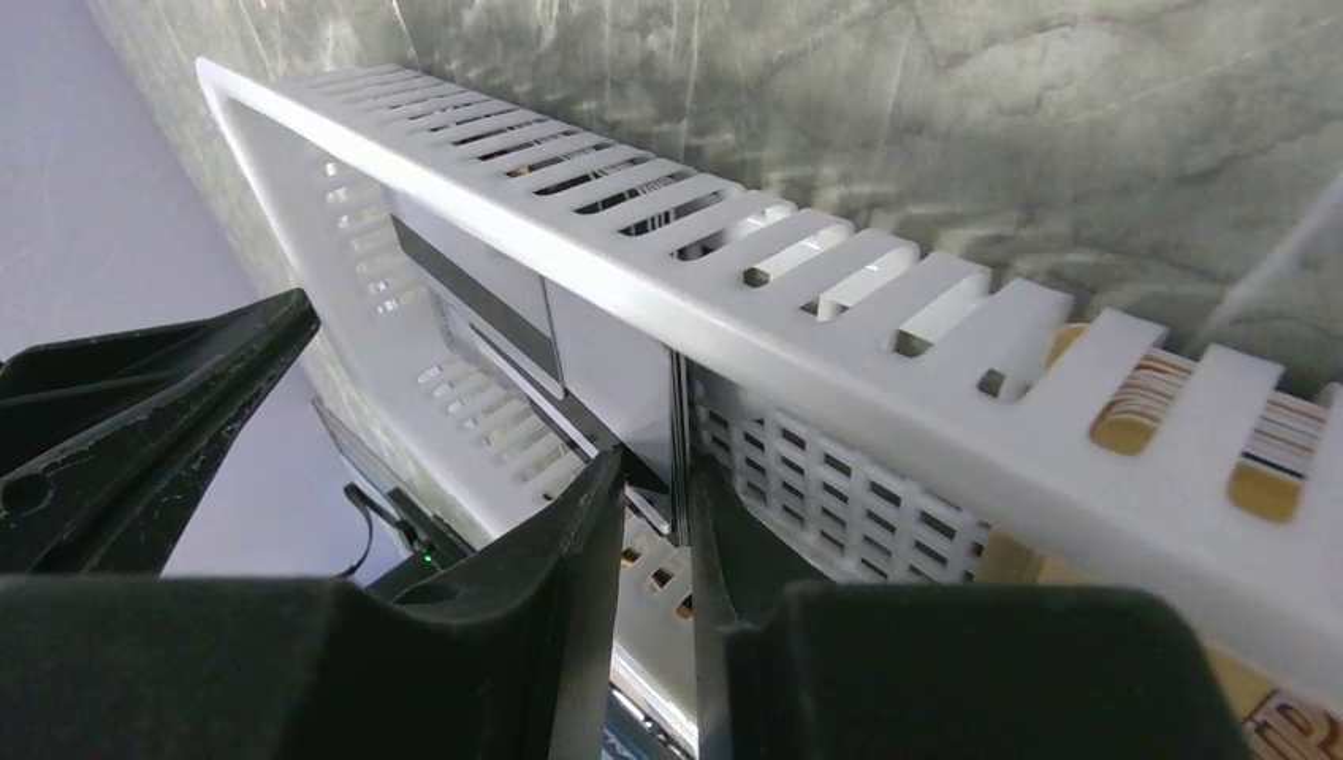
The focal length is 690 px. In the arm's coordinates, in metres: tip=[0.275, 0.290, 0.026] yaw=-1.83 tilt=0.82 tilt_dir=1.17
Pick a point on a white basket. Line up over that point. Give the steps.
White basket: pixel (798, 339)
Spot straight below the gripper: (701, 431)
Error right in the picture ≈ 0.044 m
Error up in the picture ≈ 0.074 m
Picture right, in the arm's axes = (cos(yaw), sin(yaw)) = (cos(-1.83), sin(-1.83)) = (-0.256, -0.967)
Picture up, in the arm's axes = (-sin(yaw), cos(yaw)) = (0.967, -0.256)
Move = error right · picture right + error up · picture up = 0.044 · (-0.256, -0.967) + 0.074 · (0.967, -0.256) = (0.060, -0.061) m
Goal = tip + move = (0.275, 0.290) + (0.060, -0.061) = (0.335, 0.229) m
Distance to move = √(0.060² + (-0.061)²) = 0.086 m
Lined up to begin with (within 0.02 m)? 0.086 ≥ 0.02, so no
